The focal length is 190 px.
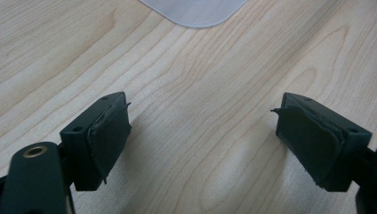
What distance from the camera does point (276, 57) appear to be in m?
0.122

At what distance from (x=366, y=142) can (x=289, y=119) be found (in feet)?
0.086

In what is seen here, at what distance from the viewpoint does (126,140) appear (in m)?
0.098

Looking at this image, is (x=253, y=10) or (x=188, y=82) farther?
(x=253, y=10)

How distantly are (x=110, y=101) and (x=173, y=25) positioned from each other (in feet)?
0.258

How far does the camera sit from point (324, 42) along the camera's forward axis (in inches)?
5.02

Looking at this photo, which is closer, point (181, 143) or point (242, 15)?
point (181, 143)

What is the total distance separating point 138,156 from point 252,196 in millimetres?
57

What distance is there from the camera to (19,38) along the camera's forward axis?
127mm

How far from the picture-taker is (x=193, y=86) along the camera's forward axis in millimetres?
113

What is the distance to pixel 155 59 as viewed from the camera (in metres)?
0.120

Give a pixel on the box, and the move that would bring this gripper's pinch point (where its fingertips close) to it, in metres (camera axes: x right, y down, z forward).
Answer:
[195, 10], offset (-0.005, -0.076, 0.026)

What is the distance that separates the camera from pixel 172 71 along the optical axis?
11.7 centimetres

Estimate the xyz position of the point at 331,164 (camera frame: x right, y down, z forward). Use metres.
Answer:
(0.046, 0.019, 0.061)

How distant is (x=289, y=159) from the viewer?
0.313ft

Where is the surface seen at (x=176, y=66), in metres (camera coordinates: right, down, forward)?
(-0.007, -0.025, 0.118)

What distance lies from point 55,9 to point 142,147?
0.124 metres

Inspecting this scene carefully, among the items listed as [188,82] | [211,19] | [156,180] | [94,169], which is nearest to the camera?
[94,169]
